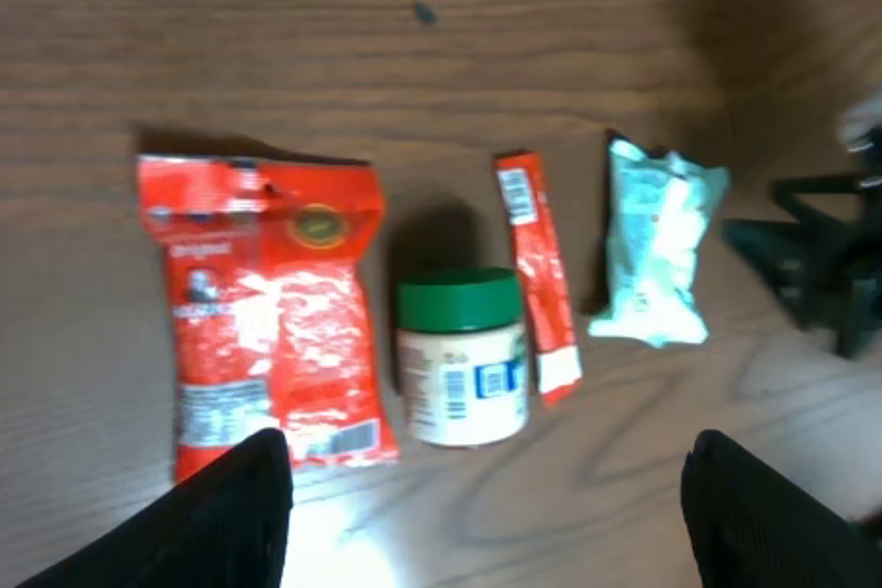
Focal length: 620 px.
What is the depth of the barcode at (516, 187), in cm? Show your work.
True span: about 3.4 cm
Opposite edges: (511, 168), (525, 222)
Span in pixels = sqrt((525 - 511)^2 + (222 - 168)^2) = 56 px
Depth = focal length * true span / span in pixels = 620 * 3.4 / 56 = 37.6 cm
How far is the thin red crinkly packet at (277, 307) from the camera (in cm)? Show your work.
True span: about 8.8 cm
Opposite edges: (173, 316), (365, 300)
Span in pixels = sqrt((365 - 173)^2 + (316 - 300)^2) = 193 px
Depth = focal length * true span / span in pixels = 620 * 8.8 / 193 = 28.3 cm
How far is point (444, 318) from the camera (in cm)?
30.7
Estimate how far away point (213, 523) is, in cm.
7.2
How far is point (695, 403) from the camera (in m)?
0.459
